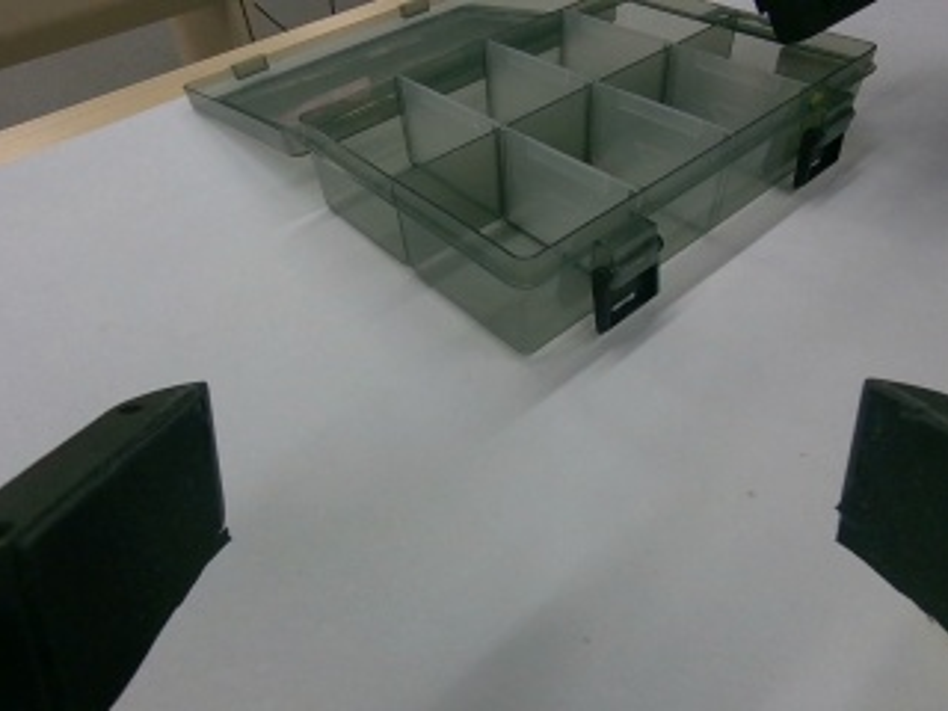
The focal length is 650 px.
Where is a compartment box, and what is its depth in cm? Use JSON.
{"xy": [537, 146], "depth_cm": 22.2}
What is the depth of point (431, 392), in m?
0.21
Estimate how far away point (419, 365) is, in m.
0.21
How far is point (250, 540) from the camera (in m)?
0.17
